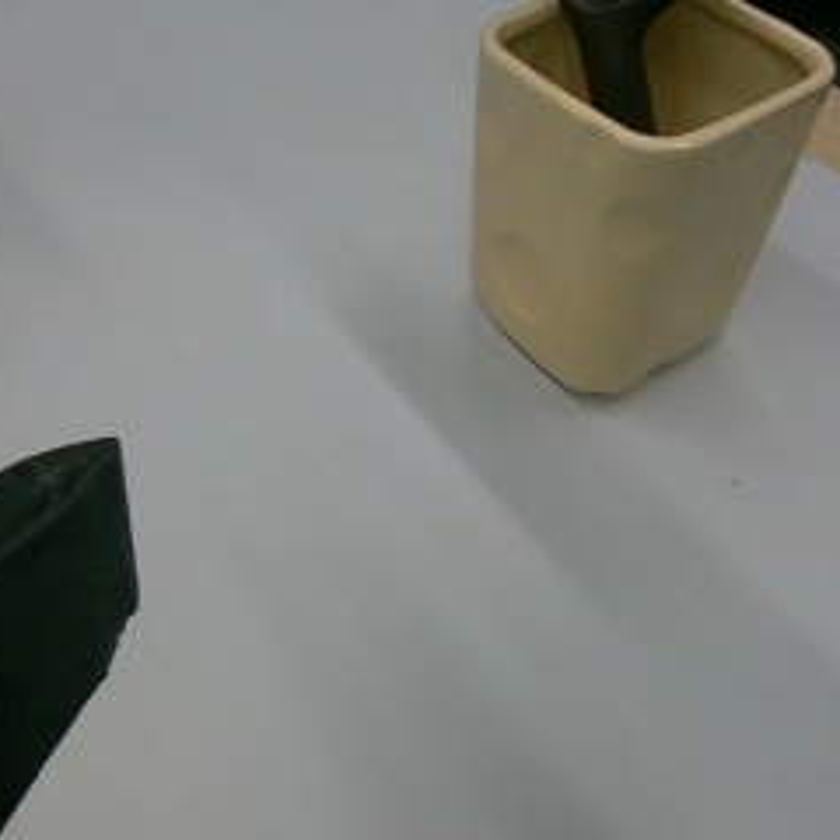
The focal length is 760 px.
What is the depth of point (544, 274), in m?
0.247
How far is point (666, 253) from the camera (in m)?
0.217
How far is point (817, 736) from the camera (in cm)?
20.9
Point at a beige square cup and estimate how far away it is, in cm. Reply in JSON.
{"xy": [624, 215], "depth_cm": 20.6}
